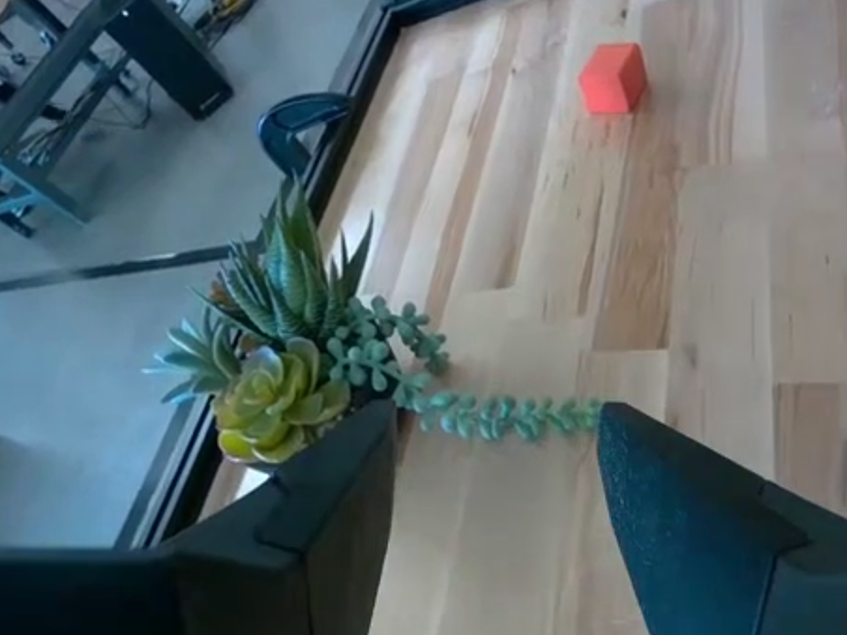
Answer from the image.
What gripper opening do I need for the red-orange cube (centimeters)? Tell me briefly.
In reality, the red-orange cube is 4.4 centimeters wide.
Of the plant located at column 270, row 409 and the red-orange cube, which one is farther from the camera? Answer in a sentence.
Given the red-orange cube and the plant located at column 270, row 409, the farther one from the lens is the red-orange cube.
